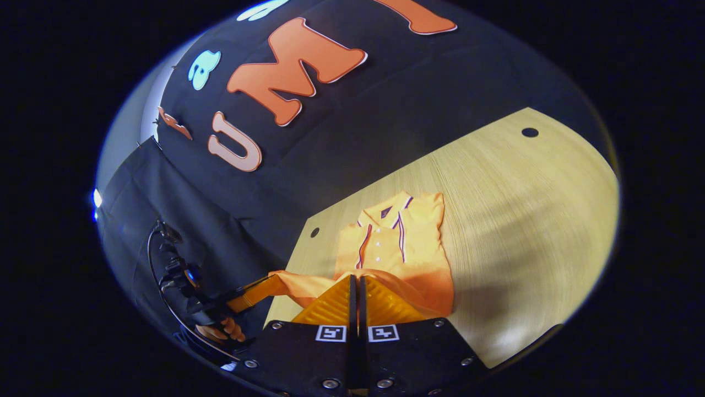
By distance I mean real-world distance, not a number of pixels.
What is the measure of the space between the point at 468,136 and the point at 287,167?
2.153 ft

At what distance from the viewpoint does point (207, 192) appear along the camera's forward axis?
2.285 feet

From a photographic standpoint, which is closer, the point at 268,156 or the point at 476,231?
the point at 476,231

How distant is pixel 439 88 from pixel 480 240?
17.12 inches

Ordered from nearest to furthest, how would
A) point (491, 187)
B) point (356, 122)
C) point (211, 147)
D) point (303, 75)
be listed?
point (491, 187) < point (303, 75) < point (356, 122) < point (211, 147)

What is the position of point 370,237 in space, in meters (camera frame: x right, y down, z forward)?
(0.042, 0.097, 0.435)

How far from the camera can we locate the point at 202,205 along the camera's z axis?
2.304 feet

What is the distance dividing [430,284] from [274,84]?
0.65m

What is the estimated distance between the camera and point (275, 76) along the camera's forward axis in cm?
34.3

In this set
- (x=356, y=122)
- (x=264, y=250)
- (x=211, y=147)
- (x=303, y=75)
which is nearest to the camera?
(x=303, y=75)

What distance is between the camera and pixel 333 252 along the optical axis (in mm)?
501

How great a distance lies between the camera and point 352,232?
0.50 metres

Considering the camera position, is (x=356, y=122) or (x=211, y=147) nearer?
(x=356, y=122)

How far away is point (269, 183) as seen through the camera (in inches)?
28.39

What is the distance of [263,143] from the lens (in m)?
0.55

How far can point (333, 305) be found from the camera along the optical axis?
0.10 m

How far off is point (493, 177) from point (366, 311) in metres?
0.38

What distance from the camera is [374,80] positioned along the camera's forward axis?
0.36 meters

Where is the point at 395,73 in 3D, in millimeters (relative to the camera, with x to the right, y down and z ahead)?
(106, -376, 332)

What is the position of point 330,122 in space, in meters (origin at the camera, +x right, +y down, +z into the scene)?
(-0.070, -0.274, 0.479)

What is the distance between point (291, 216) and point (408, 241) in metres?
0.64

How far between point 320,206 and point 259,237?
16.17 inches

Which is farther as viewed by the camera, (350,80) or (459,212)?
(350,80)
